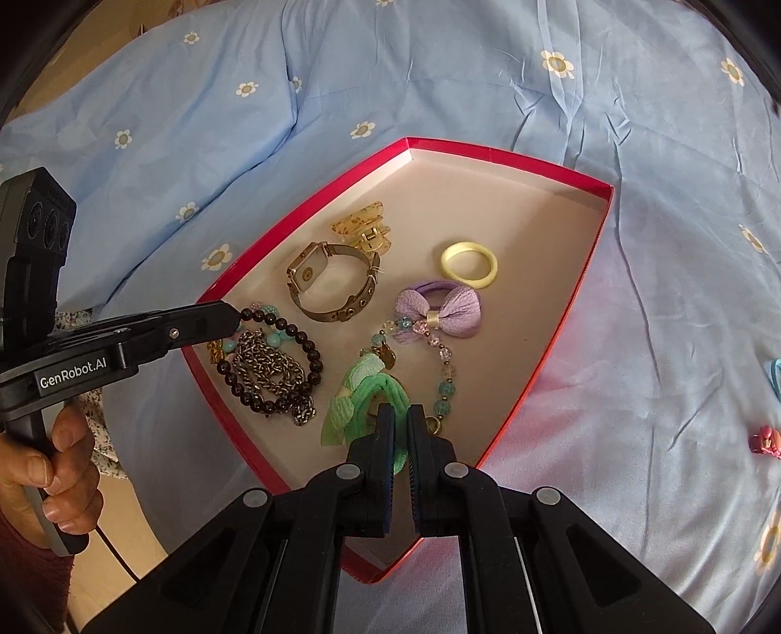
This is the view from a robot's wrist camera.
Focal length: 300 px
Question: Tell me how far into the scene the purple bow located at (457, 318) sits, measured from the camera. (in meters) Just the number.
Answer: 0.151

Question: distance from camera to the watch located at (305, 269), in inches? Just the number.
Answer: 7.6

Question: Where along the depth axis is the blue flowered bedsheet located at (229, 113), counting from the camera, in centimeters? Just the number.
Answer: 43.4

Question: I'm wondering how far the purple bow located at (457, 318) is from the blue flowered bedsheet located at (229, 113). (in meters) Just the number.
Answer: 0.670

